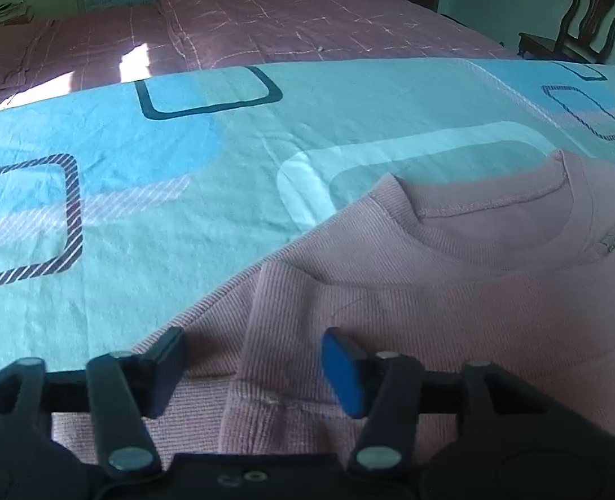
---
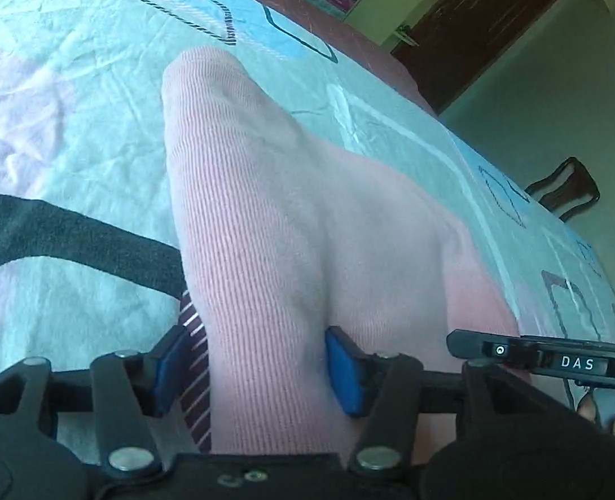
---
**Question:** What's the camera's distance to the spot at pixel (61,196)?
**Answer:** 14.9 centimeters.

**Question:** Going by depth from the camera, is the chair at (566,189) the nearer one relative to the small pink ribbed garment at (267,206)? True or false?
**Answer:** False.

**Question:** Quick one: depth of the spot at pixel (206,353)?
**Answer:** 13.3 centimeters.

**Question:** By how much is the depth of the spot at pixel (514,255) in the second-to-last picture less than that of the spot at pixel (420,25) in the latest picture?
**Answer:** 272.3 centimeters.

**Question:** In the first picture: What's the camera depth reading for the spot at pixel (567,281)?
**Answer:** 19.8 centimeters.

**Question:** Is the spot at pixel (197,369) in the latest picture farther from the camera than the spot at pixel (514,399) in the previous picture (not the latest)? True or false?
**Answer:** True.

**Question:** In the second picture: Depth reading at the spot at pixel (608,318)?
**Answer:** 85.0 centimeters.

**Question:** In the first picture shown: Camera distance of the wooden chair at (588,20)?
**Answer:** 191.7 centimeters.

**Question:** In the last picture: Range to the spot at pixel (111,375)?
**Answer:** 8.7 centimeters.

